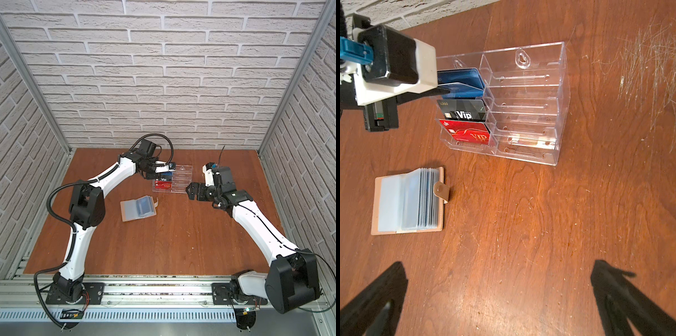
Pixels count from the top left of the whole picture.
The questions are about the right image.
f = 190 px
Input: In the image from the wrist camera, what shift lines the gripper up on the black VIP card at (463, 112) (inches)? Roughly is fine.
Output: Left: 2 in, up: 1 in
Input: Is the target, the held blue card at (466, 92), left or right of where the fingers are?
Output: Left
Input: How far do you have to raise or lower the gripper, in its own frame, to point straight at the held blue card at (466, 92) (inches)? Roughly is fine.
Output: Up: 2 in
